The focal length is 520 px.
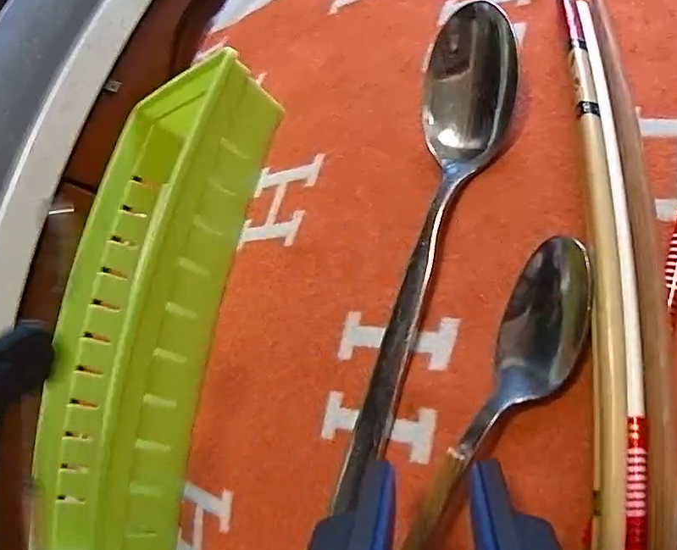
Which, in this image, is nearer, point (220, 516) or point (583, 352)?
point (583, 352)

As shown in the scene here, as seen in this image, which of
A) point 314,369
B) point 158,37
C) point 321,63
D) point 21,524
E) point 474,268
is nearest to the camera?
point 474,268

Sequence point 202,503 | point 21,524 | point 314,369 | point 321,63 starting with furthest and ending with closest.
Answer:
point 21,524
point 321,63
point 202,503
point 314,369

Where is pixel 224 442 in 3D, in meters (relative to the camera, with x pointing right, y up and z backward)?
(-0.051, -0.071, -0.213)

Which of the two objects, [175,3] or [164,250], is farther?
[175,3]

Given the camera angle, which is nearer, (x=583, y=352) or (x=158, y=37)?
(x=583, y=352)

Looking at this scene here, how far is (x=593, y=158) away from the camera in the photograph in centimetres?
13.1

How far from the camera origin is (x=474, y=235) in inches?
6.31

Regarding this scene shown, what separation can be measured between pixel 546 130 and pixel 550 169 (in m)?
0.016

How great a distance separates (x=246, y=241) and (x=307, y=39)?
5.17 inches

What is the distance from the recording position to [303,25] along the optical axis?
0.980 ft

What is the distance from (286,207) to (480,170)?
3.87 inches

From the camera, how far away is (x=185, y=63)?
486 millimetres

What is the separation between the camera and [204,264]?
0.238 m

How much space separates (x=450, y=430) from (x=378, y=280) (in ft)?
0.200

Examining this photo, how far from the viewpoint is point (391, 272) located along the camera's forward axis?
7.05 inches

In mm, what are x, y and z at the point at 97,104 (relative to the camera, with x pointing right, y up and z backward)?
(-220, 156, -415)

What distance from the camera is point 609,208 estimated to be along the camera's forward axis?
12.4cm

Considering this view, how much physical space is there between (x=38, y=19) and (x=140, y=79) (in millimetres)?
132

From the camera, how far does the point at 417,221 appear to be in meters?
0.180

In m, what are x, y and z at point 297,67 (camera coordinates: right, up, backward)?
(-0.027, 0.119, -0.281)

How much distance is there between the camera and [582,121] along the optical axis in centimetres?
13.8

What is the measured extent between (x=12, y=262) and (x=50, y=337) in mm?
263
